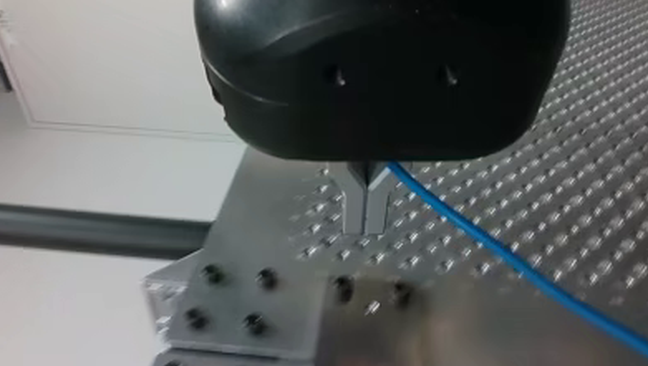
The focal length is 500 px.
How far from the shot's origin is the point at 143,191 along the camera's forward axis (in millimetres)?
1406

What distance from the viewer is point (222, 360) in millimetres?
235

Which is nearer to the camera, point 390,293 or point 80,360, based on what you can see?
point 390,293

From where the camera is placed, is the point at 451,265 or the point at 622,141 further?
the point at 622,141

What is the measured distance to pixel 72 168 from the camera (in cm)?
148.1

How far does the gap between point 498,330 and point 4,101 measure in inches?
77.51

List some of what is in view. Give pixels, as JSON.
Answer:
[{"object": "blue cable", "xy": [504, 254]}]

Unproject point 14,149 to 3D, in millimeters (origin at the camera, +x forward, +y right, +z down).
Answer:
(1546, -942, -100)

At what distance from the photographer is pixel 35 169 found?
1.473 meters

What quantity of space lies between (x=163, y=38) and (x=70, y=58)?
30.4cm

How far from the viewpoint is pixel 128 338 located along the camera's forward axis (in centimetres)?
105.4

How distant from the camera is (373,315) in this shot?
9.97 inches

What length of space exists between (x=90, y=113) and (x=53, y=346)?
81.2 cm

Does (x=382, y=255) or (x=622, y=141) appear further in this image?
(x=622, y=141)

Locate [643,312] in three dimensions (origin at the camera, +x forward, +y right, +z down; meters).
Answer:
(0.262, 0.168, 0.068)

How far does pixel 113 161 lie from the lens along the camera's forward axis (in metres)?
1.509

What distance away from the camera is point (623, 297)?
0.885ft

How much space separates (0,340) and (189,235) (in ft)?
3.120
